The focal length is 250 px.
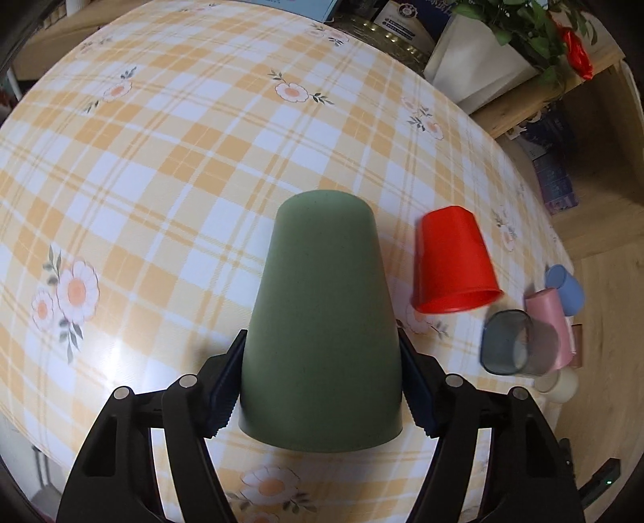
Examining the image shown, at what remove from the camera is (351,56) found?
23.4cm

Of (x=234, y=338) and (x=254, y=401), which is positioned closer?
(x=254, y=401)

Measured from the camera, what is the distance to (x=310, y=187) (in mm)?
166

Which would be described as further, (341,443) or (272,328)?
(272,328)

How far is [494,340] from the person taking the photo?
0.614ft

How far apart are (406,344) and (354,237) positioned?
0.164 ft

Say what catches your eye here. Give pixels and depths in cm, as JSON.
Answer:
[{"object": "green cup", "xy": [322, 322], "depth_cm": 8.2}, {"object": "checked worktop", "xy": [161, 181], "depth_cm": 12.9}]

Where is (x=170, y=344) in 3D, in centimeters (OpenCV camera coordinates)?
(-8.3, 4.3, 11.4)

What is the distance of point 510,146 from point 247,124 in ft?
2.18

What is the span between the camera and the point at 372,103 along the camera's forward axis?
0.22 metres

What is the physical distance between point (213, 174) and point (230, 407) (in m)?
0.14

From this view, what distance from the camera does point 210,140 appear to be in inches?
5.75

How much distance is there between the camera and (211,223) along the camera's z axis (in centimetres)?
13.7

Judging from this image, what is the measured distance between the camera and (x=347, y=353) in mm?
78

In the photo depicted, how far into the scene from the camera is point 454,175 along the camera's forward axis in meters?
0.24

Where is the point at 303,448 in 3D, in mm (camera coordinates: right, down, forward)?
(-6, 58, 64)

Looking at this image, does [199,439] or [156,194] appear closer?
[199,439]
